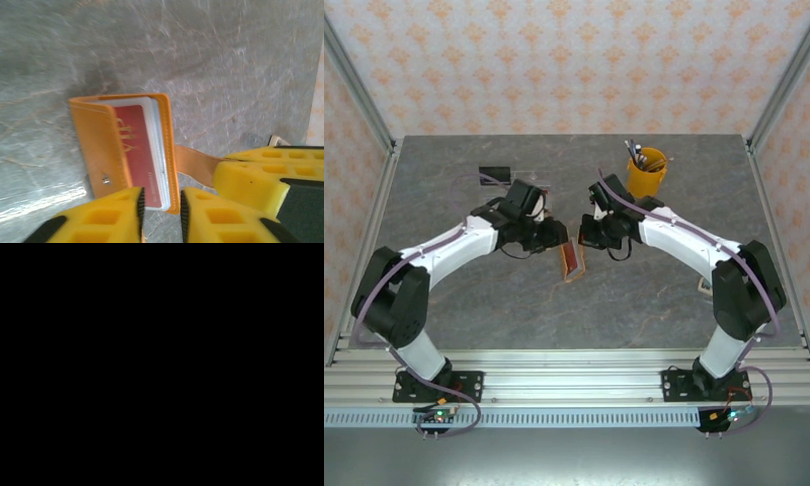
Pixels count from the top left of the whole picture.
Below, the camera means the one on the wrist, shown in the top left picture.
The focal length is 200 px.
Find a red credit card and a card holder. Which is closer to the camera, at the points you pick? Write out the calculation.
Red credit card: at (139, 152), depth ~ 14.5 cm
Card holder: at (101, 142), depth ~ 12.4 cm
Comparison: 12.4 < 14.5
Closer: card holder
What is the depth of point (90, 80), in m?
0.166
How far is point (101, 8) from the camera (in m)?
0.162
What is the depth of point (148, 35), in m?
0.192
